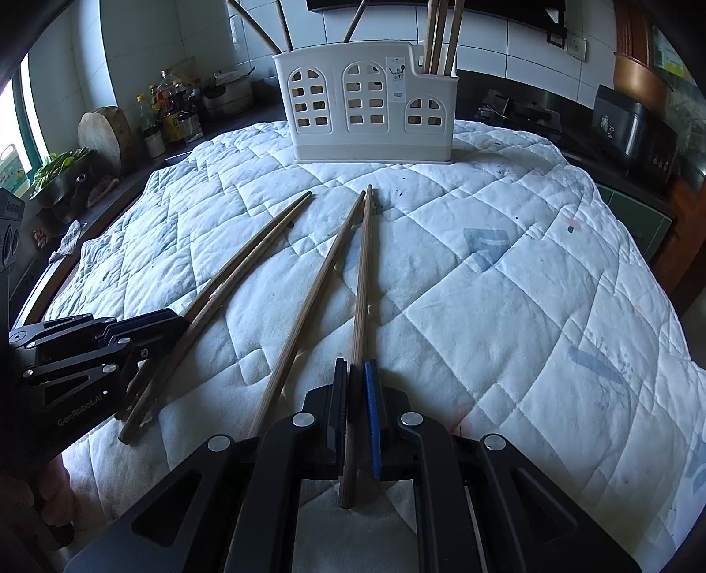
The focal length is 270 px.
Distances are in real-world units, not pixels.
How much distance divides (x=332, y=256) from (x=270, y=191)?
132 mm

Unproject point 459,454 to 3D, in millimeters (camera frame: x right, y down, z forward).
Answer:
(31, 45, 66)

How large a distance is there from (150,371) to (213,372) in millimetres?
46

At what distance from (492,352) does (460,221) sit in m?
0.12

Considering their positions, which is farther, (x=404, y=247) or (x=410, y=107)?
(x=410, y=107)

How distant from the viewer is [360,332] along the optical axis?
139 millimetres

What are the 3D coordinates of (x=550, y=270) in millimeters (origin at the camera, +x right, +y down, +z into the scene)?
(144, -22, 159)

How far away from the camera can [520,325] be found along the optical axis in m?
0.14

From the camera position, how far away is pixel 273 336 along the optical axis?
0.473 ft

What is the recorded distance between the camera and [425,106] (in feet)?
0.72

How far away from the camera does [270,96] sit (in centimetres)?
82.1

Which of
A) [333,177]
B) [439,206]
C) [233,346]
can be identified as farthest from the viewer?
[333,177]

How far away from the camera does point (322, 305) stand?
6.11 inches

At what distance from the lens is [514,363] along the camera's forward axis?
0.12 m

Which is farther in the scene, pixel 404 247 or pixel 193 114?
pixel 193 114

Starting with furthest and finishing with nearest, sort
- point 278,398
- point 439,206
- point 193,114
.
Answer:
point 193,114 → point 439,206 → point 278,398

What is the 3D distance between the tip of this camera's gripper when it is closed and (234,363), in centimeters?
6.6

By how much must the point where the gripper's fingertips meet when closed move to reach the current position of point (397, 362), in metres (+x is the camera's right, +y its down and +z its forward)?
(0.021, -0.006, 0.001)

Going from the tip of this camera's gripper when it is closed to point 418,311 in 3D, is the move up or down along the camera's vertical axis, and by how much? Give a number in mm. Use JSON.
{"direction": "up", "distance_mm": 30}

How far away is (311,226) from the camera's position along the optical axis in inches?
8.10

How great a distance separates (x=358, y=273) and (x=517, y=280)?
10.6 cm

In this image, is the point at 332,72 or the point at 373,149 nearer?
the point at 332,72

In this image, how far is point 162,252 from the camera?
214 millimetres

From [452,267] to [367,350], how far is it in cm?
8.0

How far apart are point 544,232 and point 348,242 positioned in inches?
6.57

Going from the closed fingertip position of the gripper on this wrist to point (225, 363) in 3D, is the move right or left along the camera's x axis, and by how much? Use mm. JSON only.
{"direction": "left", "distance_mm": 71}

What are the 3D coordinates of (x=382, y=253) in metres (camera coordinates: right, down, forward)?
(0.021, -0.031, 0.179)
